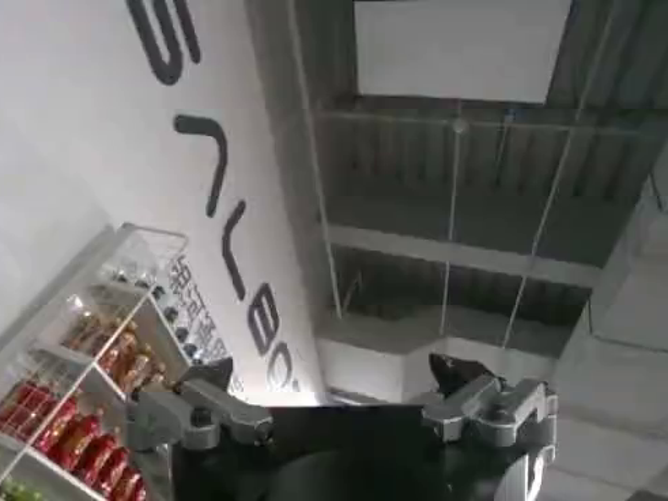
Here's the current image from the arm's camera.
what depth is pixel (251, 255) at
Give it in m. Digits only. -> 3.747
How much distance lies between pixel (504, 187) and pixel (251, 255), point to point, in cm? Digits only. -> 251.2
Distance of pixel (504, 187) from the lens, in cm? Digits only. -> 442.2
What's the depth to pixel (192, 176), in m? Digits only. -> 2.753
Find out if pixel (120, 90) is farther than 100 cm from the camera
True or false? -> True.
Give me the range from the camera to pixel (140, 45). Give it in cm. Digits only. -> 213.9
